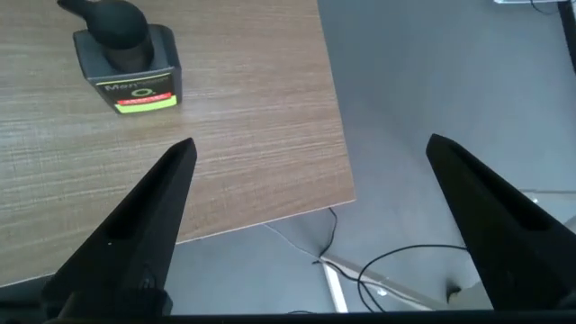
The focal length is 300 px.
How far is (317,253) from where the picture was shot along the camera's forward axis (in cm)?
112.1

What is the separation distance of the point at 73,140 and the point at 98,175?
0.040 m

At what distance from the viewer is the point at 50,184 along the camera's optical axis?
26.5 centimetres

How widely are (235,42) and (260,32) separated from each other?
35 mm

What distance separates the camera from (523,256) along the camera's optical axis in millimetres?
71

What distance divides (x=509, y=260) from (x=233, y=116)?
29.3cm

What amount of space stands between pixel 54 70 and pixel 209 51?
14.8 centimetres

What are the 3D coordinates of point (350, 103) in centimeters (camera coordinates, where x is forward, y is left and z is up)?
(125.0, -27.0, 24.0)

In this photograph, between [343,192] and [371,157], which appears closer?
[343,192]

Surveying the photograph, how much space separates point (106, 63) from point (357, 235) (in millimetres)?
1149

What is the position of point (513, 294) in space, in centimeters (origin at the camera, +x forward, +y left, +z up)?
(7.4, -5.8, -3.5)

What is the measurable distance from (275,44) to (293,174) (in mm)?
159

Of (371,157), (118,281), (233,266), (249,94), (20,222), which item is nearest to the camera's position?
(118,281)

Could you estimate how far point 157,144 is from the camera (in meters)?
0.302

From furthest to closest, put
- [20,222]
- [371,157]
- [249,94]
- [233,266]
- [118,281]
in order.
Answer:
[371,157] → [233,266] → [249,94] → [20,222] → [118,281]

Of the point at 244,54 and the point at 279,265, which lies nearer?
the point at 244,54

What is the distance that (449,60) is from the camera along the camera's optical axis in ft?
4.793

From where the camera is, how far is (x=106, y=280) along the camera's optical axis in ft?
0.208

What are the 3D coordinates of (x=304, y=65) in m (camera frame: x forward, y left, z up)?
(0.368, -0.022, 0.119)

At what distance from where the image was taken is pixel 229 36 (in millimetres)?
338

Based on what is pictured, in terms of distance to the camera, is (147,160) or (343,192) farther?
(343,192)

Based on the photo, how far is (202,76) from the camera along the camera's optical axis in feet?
1.060

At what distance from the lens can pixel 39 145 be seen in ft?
0.869
